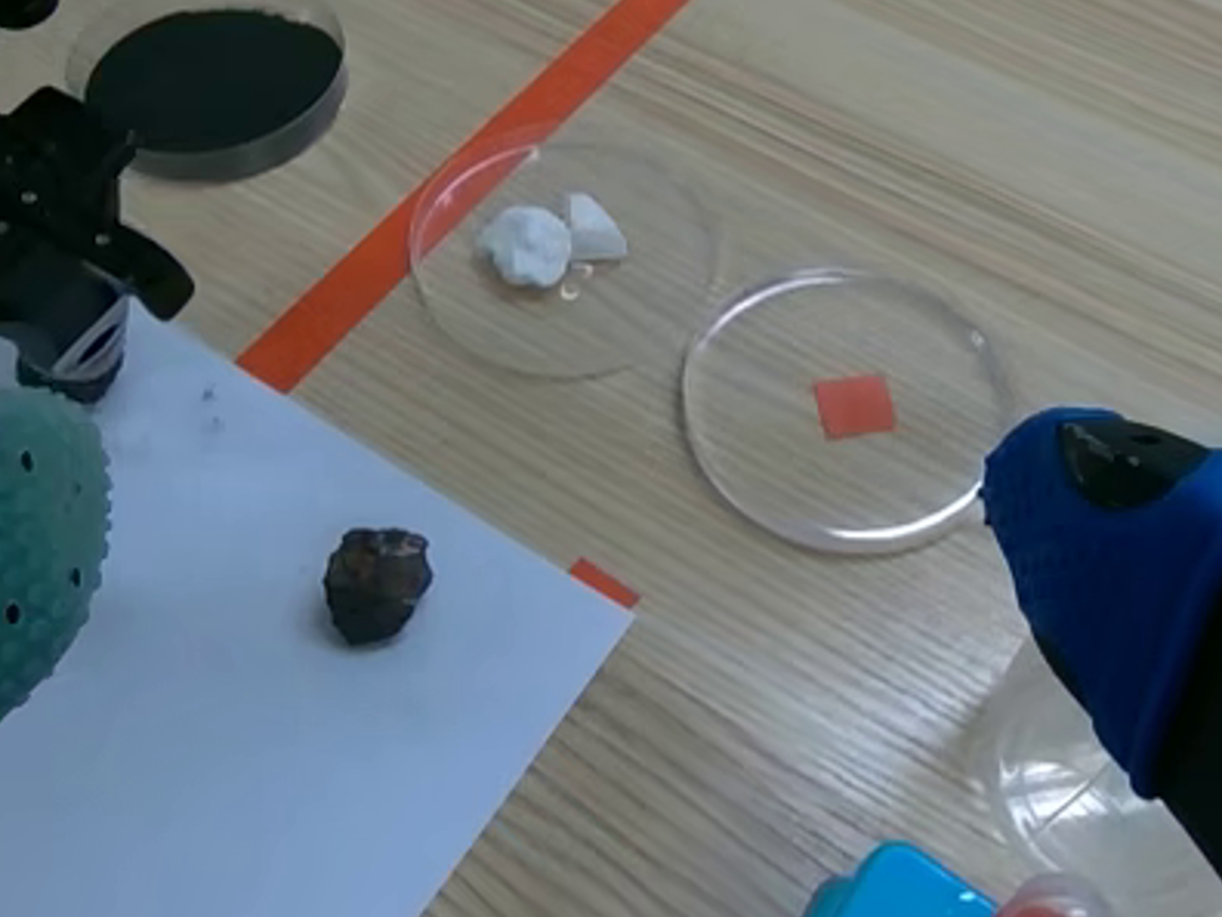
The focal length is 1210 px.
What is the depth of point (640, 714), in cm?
28.9
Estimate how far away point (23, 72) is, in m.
0.400
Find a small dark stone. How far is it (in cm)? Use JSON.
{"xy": [374, 582], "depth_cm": 28.6}
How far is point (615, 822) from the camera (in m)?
0.276
